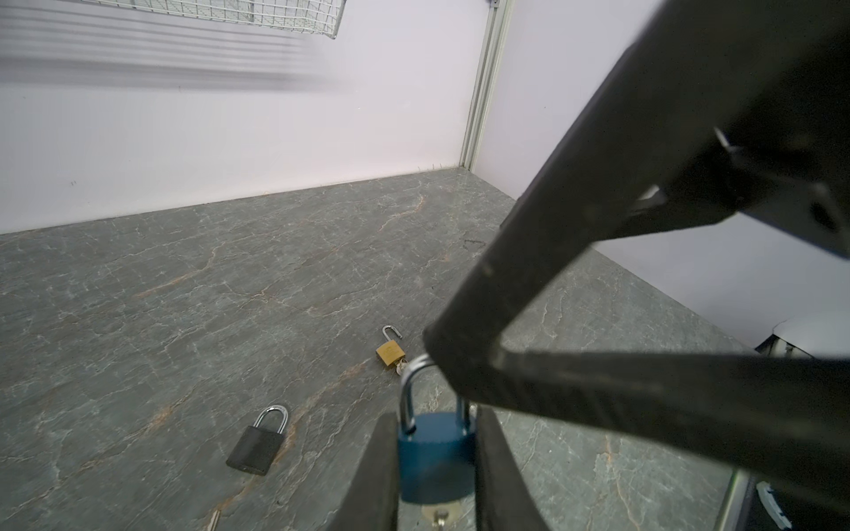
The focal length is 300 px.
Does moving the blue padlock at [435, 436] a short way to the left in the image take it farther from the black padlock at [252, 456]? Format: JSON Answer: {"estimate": "no"}
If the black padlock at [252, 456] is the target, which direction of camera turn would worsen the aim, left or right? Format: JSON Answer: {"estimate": "right"}
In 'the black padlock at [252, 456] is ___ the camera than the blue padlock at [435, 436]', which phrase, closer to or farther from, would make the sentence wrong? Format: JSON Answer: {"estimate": "closer to"}
